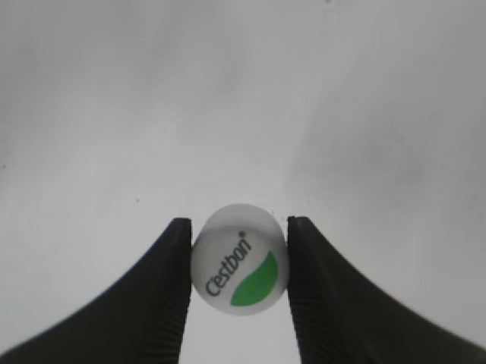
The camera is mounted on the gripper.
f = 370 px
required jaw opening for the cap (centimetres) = 2.8
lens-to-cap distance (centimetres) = 10.6
